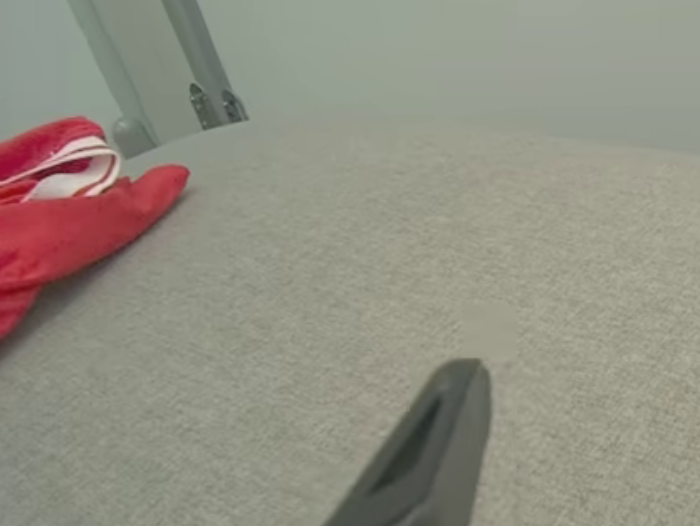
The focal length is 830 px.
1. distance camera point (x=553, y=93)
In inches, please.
32.3 inches
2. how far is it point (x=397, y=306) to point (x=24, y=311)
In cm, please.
17.5 centimetres
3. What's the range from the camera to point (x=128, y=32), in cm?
118.2 centimetres
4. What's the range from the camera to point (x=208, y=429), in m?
0.311 metres
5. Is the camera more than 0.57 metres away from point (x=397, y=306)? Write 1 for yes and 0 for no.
0
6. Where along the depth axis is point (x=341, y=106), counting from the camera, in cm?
107.6 centimetres
